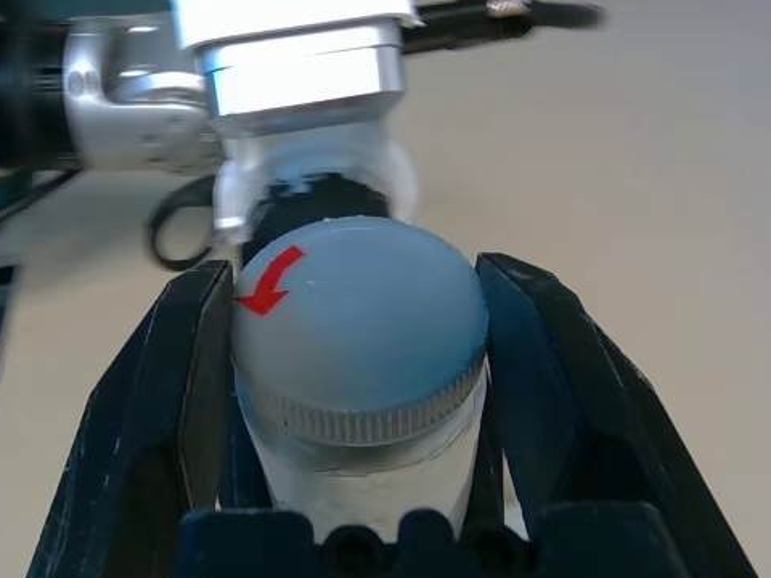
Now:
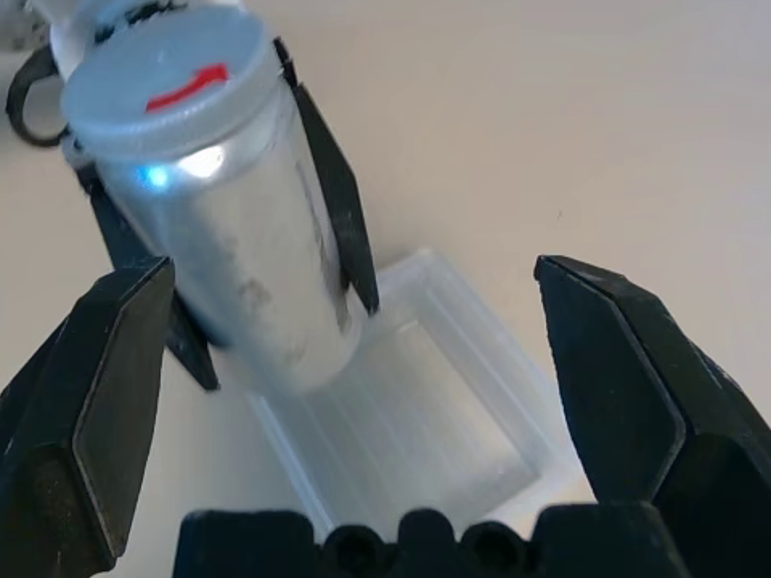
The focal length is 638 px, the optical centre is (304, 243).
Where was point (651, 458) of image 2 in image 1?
on the gripper
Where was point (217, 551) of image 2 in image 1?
on the gripper
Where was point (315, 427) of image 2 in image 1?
out of view
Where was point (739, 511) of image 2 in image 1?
on the gripper
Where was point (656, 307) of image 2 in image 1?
on the gripper
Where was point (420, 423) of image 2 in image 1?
out of view
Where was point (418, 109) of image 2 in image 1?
hidden
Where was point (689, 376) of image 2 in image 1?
on the gripper
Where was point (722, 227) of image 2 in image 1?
out of view
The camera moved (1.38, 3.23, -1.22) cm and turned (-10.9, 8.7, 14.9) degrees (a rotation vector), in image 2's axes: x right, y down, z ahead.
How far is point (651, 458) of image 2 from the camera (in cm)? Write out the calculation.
In image 1: it moves with the camera, so can't triangulate
Depth ≈ 8.2 cm
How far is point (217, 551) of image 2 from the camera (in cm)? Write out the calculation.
In image 1: it moves with the camera, so can't triangulate
Depth ≈ 6.0 cm
